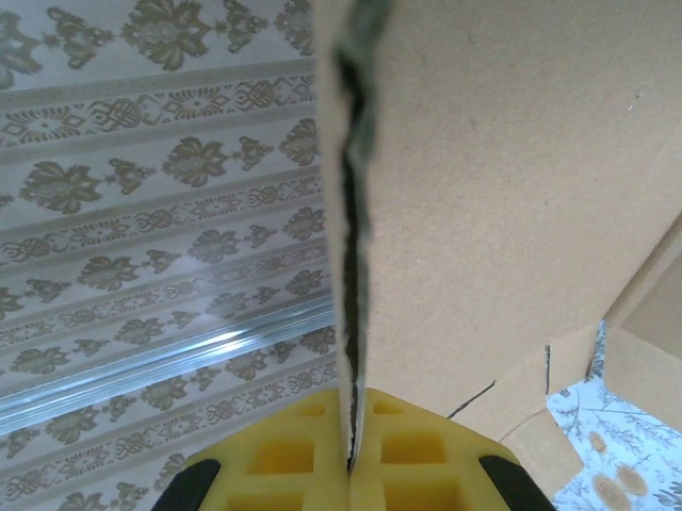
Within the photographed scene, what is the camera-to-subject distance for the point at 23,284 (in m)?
0.49

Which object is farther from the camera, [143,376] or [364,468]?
[143,376]

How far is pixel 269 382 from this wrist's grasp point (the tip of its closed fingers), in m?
0.64

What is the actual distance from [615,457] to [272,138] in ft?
1.60

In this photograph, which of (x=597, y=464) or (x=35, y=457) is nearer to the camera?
(x=597, y=464)

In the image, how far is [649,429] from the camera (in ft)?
1.17

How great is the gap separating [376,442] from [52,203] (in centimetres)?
48.3

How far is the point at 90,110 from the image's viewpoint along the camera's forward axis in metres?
0.38

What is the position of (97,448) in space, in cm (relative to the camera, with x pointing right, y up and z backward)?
(-36.4, -28.6, -60.6)

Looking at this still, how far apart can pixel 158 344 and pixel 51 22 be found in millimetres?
485

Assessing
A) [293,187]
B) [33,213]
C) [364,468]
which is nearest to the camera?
[364,468]

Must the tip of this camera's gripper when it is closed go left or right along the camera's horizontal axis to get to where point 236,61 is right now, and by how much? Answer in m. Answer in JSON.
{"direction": "left", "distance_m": 0.106}

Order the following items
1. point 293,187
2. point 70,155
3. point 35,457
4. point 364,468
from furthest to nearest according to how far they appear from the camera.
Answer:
1. point 35,457
2. point 293,187
3. point 70,155
4. point 364,468

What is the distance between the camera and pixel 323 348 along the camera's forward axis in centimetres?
74.5

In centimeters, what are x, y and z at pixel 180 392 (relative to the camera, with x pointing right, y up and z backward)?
(-26.5, -22.3, -67.1)

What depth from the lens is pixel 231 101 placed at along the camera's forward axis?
0.43 meters

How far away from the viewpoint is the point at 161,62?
1.234 ft

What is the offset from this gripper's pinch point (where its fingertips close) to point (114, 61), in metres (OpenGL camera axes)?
(-0.202, 0.206, -0.267)

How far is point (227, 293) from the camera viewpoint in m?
0.66

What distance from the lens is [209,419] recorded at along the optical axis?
648 millimetres

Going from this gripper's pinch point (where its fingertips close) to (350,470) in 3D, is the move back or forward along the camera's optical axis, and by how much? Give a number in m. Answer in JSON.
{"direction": "back", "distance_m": 0.031}

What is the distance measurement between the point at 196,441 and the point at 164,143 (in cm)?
44.5

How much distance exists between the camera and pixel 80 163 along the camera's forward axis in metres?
0.41

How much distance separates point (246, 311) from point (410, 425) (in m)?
0.66

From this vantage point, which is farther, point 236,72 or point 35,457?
point 35,457

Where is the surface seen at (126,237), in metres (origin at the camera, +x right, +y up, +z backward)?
(-0.264, 0.021, -0.500)

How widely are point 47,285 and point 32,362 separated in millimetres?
162
